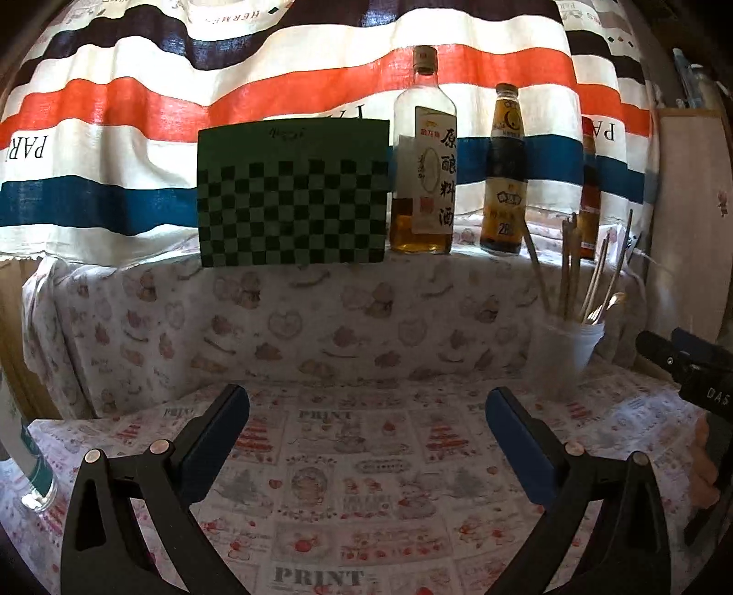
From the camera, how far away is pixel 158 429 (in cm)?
22.7

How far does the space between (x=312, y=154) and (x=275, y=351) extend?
0.649 feet

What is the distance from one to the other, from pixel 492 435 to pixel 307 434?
0.175 m

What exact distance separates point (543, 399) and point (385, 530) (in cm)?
23.9

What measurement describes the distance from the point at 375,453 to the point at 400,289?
0.160 m

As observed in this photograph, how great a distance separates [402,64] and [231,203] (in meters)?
0.269

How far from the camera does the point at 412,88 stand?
0.239 metres

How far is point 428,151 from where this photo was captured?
25.3 cm

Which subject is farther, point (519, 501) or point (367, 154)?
point (367, 154)

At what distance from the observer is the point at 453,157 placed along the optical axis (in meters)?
0.267

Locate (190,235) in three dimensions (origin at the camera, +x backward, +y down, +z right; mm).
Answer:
(-300, -89, -221)

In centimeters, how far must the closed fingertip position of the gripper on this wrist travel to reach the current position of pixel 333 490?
11.6

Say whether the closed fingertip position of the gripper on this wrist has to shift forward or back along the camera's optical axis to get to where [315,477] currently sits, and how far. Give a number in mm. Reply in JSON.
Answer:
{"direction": "forward", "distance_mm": 58}

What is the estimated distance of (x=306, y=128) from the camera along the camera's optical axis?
0.199m

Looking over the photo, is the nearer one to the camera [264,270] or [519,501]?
[519,501]

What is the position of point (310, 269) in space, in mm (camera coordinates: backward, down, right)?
(-264, -34, -52)

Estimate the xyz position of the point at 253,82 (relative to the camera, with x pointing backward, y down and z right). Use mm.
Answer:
(-226, -255, -127)

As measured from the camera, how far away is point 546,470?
0.057m

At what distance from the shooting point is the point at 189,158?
0.252 metres

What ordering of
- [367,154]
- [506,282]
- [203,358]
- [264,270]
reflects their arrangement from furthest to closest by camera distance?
[506,282] → [203,358] → [264,270] → [367,154]

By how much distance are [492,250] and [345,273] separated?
0.658 ft

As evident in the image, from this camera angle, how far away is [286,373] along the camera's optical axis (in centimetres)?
30.1

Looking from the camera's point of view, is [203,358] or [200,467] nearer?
[200,467]

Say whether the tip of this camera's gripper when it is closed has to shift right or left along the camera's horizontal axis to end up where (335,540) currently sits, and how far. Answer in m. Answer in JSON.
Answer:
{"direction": "left", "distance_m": 0.019}

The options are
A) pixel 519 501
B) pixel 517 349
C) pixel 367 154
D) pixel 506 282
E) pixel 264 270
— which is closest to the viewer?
pixel 519 501

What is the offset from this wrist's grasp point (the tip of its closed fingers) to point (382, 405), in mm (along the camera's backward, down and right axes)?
(-150, 69, 19)

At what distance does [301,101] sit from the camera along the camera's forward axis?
282mm
